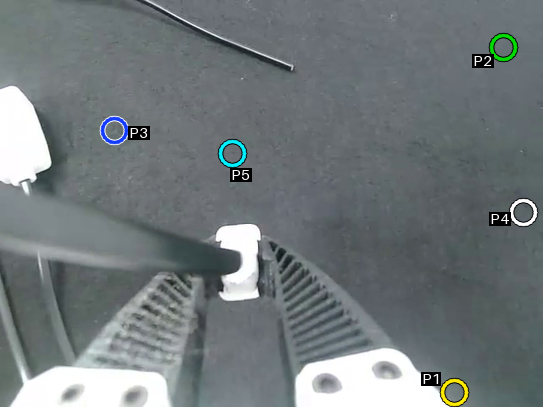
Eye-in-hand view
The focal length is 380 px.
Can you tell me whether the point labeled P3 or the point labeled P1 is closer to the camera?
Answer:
Measured from the camera, the closer of the point labeled P3 and the point labeled P1 is the point labeled P1.
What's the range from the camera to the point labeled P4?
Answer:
The camera's distance to the point labeled P4 comes out to 22.6 centimetres.
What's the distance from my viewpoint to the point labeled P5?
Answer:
The point labeled P5 lies at roughly 23.0 centimetres from the camera.
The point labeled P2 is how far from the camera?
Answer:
The distance from the camera to the point labeled P2 is 26.3 centimetres.
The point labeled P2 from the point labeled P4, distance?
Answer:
A straight line from the point labeled P2 to the point labeled P4 would be 11.8 centimetres long.
